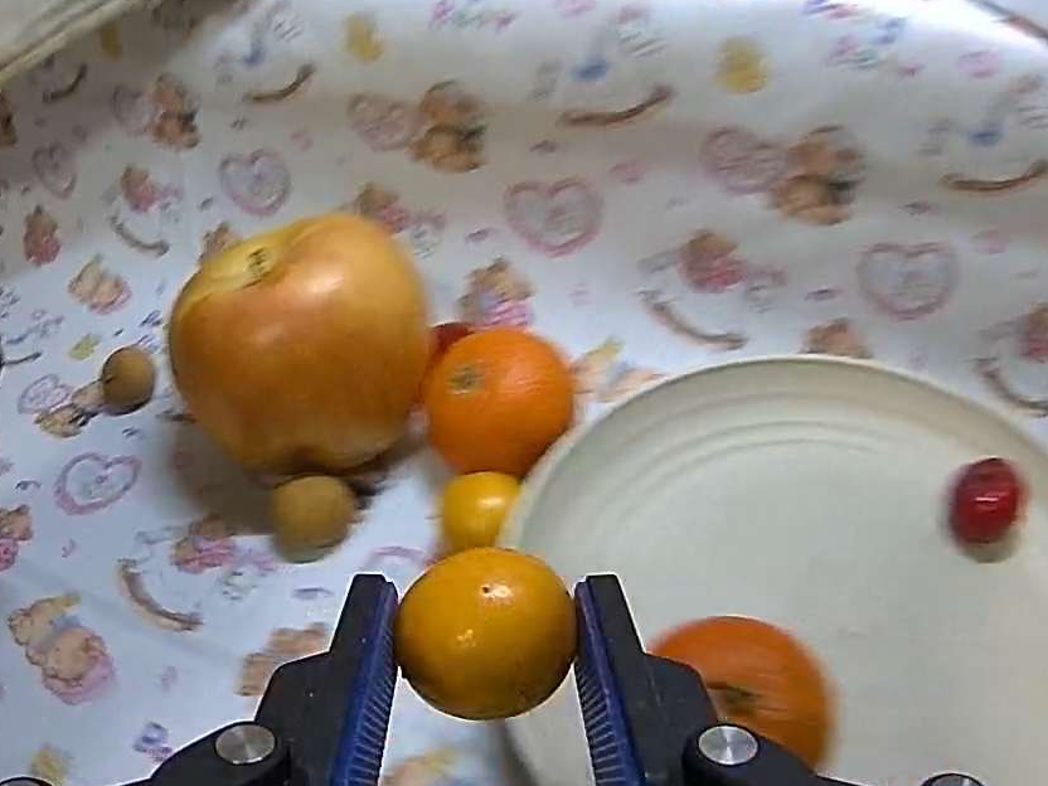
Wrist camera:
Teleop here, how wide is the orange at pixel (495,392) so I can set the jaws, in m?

0.048 m

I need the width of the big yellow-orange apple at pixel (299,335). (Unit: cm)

7.7 cm

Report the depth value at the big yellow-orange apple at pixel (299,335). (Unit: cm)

21.0 cm

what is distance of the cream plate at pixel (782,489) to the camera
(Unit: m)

0.233 m

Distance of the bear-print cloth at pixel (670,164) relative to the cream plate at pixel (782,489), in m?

0.115 m

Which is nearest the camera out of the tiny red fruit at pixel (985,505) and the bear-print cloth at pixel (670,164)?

The tiny red fruit

